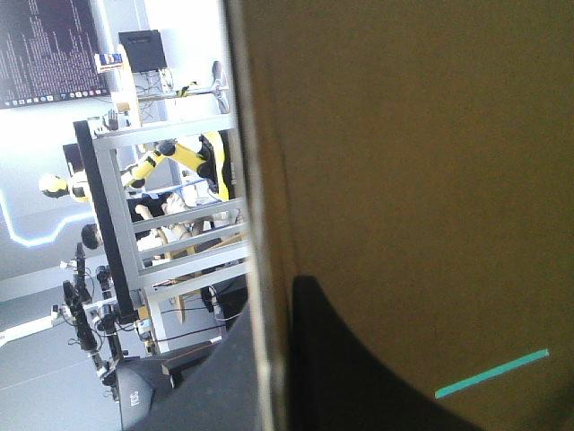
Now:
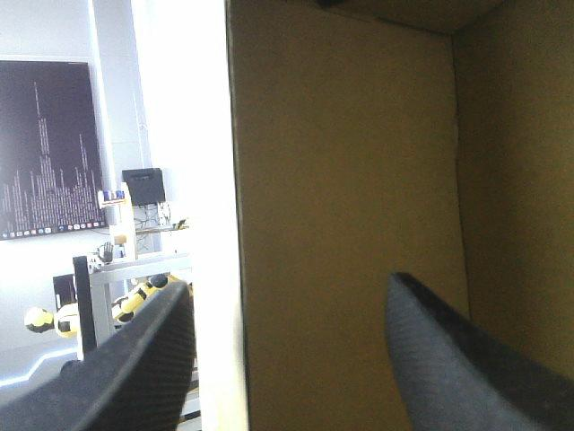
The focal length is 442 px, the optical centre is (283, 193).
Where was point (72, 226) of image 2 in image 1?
[74, 94]
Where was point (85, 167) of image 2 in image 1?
[79, 29]
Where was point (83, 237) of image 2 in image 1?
[87, 106]
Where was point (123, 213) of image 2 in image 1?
[123, 79]
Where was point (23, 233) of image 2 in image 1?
[26, 101]
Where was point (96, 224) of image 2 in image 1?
[98, 91]
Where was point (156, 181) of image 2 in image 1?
[155, 45]
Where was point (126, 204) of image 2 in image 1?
[124, 68]
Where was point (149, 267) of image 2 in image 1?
[154, 132]
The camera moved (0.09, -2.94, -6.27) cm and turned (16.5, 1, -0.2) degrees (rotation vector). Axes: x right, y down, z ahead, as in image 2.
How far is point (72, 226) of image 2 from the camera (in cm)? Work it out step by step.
Same point in image 1: (74, 94)
Lens distortion: small
With the camera's turn undone = (74, 94) rotated by (-16.5, -1, 0.2) degrees = (69, 222)
Shift in y = 222 − 226 = -4 px, too small to triangulate
Depth ≈ 439.3 cm
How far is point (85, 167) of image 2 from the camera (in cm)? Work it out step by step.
Same point in image 1: (79, 29)
Lens distortion: small
With the camera's turn undone = (79, 29) rotated by (-16.5, -1, 0.2) degrees = (83, 162)
Shift in y = 162 − 167 = -5 px, too small to triangulate
Depth ≈ 453.0 cm
